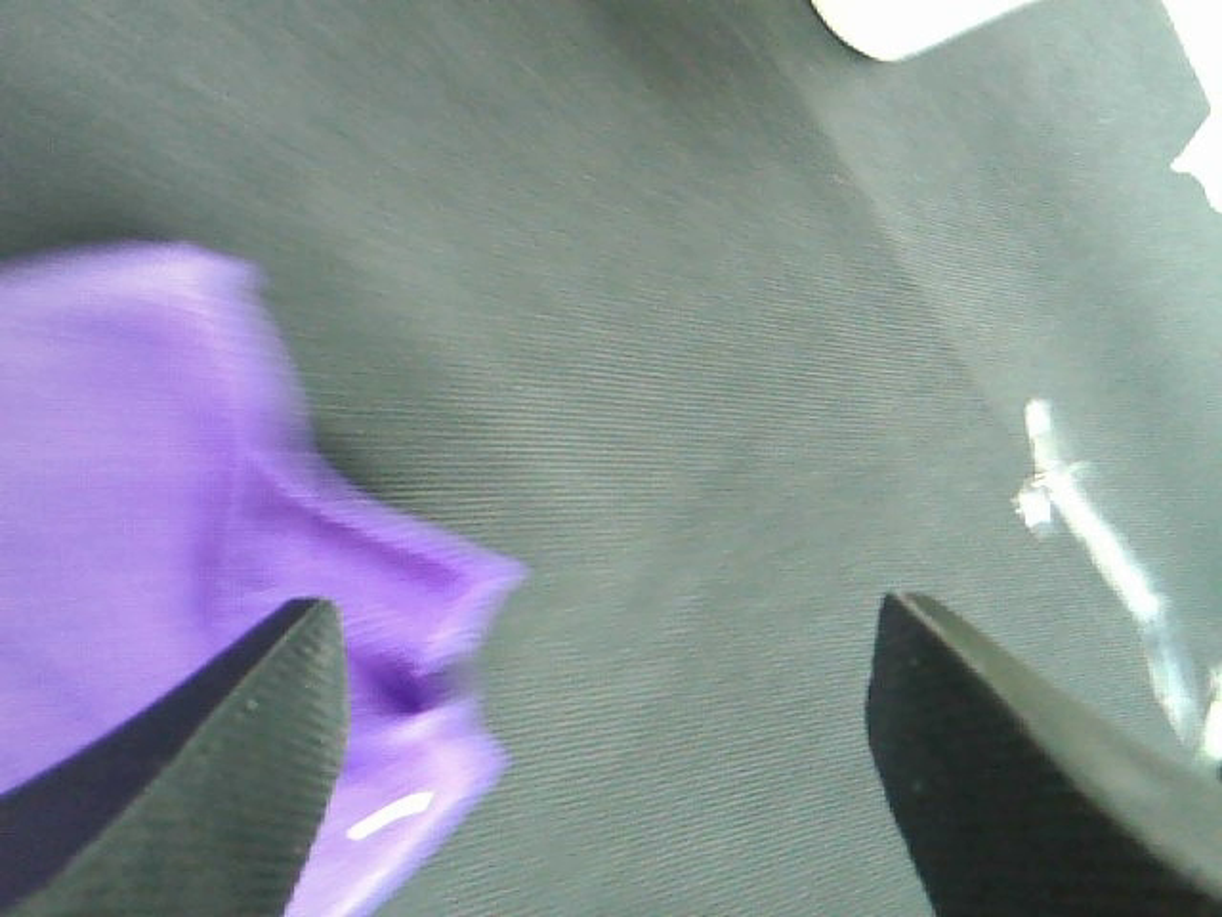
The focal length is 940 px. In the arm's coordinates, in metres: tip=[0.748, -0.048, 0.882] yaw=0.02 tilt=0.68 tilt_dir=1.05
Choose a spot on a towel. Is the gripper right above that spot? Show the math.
Towel: pixel (153, 499)
Going straight down, the gripper lands at: (384, 637)
Offset right in the picture ≈ -0.058 m
Offset up in the picture ≈ 0.033 m
Picture right, in the arm's axes = (cos(yaw), sin(yaw)) = (cos(0.02), sin(0.02)) = (1.000, 0.020)
Picture up, in the arm's axes = (-sin(yaw), cos(yaw)) = (-0.020, 1.000)
Move = offset right * picture right + offset up * picture up = -0.058 * (1.000, 0.020) + 0.033 * (-0.020, 1.000) = (-0.059, 0.032) m
Target = tip + move = (0.748, -0.048) + (-0.059, 0.032) = (0.689, -0.016) m
Distance to move = sqrt((-0.059)^2 + 0.032^2) = 0.067 m
Lined up (within 0.02 m)? 0.067 >= 0.02, so no
